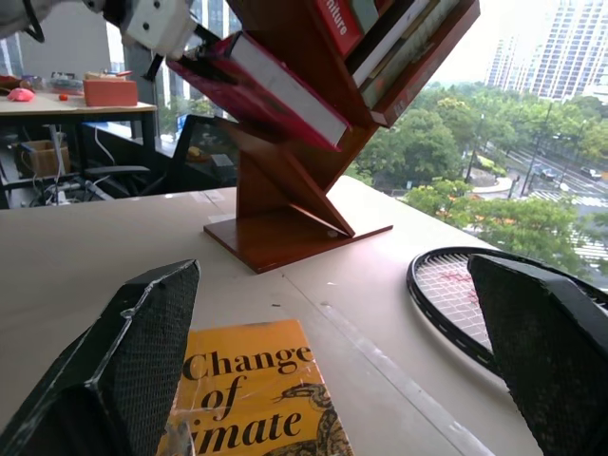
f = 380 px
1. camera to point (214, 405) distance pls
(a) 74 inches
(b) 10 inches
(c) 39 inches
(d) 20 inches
b
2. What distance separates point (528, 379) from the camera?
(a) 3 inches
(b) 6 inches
a
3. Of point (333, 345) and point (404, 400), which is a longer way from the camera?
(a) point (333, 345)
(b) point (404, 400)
a
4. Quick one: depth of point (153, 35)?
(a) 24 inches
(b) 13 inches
b
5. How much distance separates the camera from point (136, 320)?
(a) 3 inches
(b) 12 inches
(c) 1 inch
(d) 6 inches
a
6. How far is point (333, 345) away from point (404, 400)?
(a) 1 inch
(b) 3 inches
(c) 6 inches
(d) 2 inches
b
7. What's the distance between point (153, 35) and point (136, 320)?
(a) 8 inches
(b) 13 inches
b
